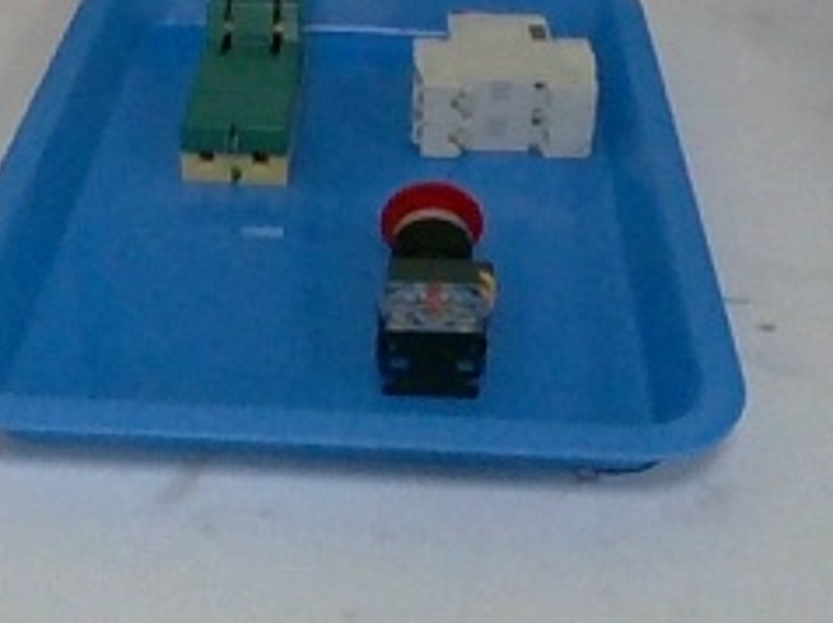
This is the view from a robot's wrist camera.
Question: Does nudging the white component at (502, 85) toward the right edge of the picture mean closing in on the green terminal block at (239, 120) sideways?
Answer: No

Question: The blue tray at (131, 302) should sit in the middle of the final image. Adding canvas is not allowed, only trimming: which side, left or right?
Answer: Right

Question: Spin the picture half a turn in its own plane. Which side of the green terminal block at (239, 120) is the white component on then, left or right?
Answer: Left

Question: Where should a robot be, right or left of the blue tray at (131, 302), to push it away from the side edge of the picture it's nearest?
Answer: Left

